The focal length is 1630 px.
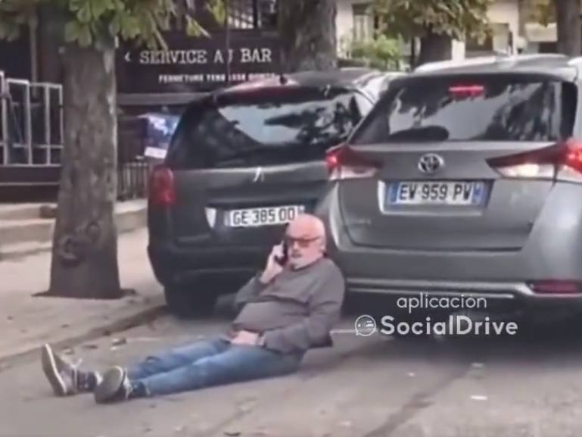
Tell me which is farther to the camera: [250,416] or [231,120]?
[231,120]

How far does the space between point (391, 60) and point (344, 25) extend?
934 centimetres

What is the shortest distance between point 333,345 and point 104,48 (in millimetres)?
3346

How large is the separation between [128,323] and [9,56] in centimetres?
1393

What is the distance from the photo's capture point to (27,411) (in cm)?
878

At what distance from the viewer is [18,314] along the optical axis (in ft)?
39.1

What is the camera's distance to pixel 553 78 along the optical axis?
9.70m

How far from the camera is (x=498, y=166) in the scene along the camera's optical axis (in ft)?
30.6

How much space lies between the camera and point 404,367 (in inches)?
385

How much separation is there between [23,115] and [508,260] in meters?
12.0

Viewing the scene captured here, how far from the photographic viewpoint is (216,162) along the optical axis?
458 inches

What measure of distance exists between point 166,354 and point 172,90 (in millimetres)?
14478

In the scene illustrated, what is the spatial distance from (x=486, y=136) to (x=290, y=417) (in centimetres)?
226

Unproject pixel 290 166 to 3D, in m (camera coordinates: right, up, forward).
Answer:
(-0.01, 0.37, 11.44)

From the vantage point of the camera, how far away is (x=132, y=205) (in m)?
19.8

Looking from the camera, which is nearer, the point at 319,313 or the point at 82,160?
the point at 319,313

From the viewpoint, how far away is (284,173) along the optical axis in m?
11.4

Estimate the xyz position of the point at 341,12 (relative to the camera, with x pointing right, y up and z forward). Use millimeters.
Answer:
(1379, 5598, 44438)

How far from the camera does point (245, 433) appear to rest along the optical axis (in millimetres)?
8000

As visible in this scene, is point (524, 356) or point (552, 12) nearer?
point (524, 356)

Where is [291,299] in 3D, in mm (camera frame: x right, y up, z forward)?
(4, -450, 9070)

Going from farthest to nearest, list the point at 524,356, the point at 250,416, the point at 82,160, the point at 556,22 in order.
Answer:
1. the point at 556,22
2. the point at 82,160
3. the point at 524,356
4. the point at 250,416

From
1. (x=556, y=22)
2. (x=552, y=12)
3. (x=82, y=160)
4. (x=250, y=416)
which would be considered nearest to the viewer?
(x=250, y=416)
